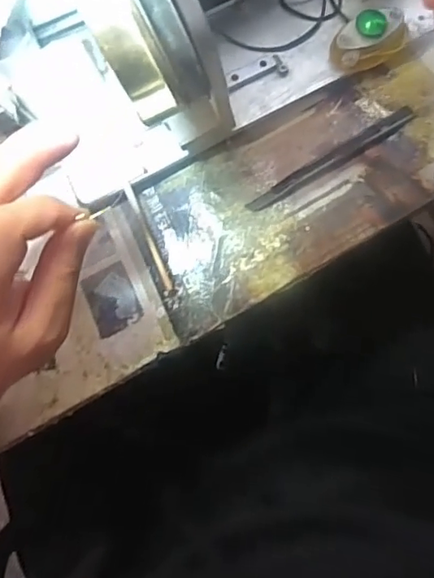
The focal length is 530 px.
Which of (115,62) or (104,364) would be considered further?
(104,364)

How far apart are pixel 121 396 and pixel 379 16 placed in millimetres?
411

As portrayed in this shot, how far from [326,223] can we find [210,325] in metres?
0.11

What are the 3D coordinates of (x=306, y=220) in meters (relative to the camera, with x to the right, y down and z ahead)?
(0.067, -0.053, 0.391)

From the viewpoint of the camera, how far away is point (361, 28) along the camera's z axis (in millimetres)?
349

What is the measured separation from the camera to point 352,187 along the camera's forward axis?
0.39 m

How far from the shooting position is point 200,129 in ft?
1.23

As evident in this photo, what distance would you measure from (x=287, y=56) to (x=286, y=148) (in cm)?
7.4

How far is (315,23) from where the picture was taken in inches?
15.11

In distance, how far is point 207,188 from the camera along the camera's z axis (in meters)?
0.40

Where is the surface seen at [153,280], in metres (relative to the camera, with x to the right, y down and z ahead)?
(-0.043, -0.012, 0.405)

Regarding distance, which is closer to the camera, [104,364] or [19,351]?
[19,351]

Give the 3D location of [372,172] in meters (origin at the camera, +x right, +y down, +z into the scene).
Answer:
(0.118, -0.088, 0.384)

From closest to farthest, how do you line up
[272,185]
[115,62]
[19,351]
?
1. [115,62]
2. [19,351]
3. [272,185]

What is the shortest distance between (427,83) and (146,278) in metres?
0.26

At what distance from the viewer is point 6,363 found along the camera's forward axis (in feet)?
0.99

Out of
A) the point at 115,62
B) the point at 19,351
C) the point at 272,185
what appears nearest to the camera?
the point at 115,62

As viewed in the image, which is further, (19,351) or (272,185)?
(272,185)

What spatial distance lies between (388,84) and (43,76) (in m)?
0.29

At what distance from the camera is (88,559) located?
558mm

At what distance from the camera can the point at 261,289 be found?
39.2 centimetres

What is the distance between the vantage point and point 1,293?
0.28m

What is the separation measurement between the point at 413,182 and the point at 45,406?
29.5 centimetres
